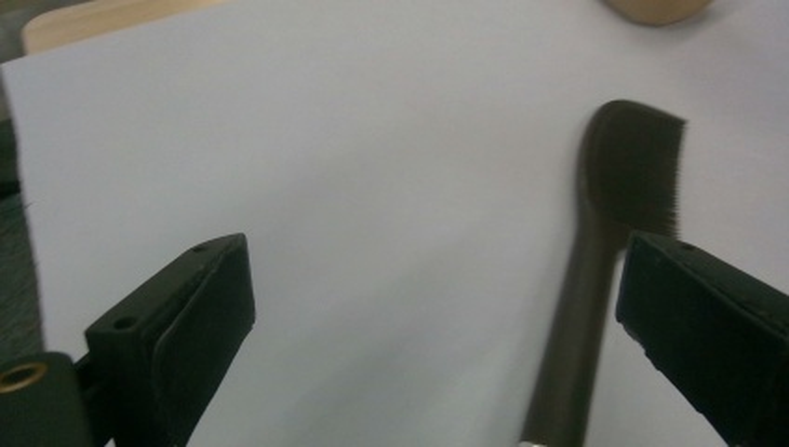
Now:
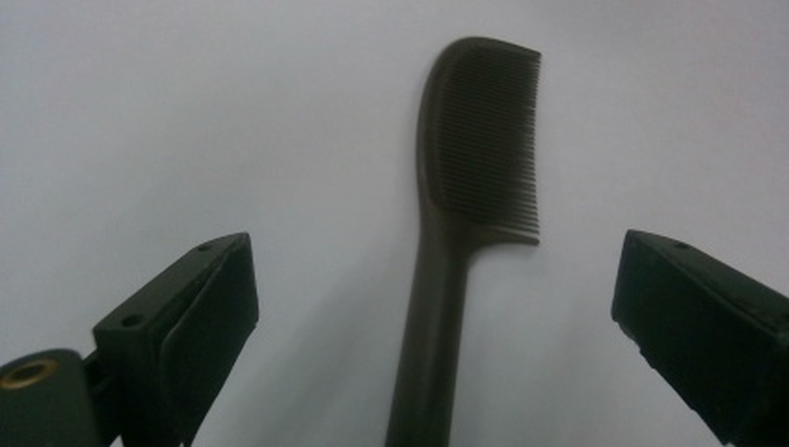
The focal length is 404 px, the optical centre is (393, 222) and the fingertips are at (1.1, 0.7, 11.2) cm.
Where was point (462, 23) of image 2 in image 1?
[616, 91]
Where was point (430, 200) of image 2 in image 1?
[588, 199]
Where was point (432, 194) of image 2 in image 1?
[590, 195]
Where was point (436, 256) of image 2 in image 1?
[588, 249]
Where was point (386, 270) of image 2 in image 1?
[540, 268]
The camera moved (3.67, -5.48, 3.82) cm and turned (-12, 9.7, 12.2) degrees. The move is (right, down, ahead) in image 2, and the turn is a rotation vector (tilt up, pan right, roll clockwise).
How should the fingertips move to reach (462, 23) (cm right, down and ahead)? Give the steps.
Match in image 1: (616, 91)
Lens distortion: small
Without the rotation = (616, 91) rotated by (12, -9.7, -12.2) degrees = (510, -37)
Shift in y = -37 - 23 = -60 px
Pixels from centre = -37 - 222 = -259 px
Depth = (focal length · move down - pixels from centre · move ahead) / shift = (404 · (-5.48) - (-259) · 3.82) / (-60) = (-2213.92 - (-989.38)) / (-60) = -1224.54 / (-60) = 20.4 cm
Right of the camera = (x - centre x) · depth / focal length = (462 - 393) · 20.4 / 404 = 3.5 cm
Down from the camera = (y - centre y) · depth / focal length = (23 - 222) · 20.4 / 404 = -10.0 cm
From the fingertips = (right, down, depth) - fingertips = (3.5, -10.0, 20.4) - (1.1, 0.7, 11.2) = (2.4, -10.7, 9.2) cm
Would closing now pinch that exact spot? no
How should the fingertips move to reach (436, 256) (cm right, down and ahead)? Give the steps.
Match in image 1: (588, 249)
Lens distortion: small
Without the rotation = (588, 249) rotated by (12, -9.7, -12.2) degrees = (505, 132)
Shift in y = 132 - 256 = -124 px
Pixels from centre = 132 - 222 = -90 px
Depth = (focal length · move down - pixels from centre · move ahead) / shift = (404 · (-5.48) - (-90) · 3.82) / (-124) = (-2213.92 - (-343.8)) / (-124) = -1870.12 / (-124) = 15.1 cm
Right of the camera = (x - centre x) · depth / focal length = (436 - 393) · 15.1 / 404 = 1.6 cm
Down from the camera = (y - centre y) · depth / focal length = (256 - 222) · 15.1 / 404 = 1.3 cm
From the fingertips = (right, down, depth) - fingertips = (1.6, 1.3, 15.1) - (1.1, 0.7, 11.2) = (0.5, 0.6, 3.9) cm
Would closing now pinch that exact spot? no
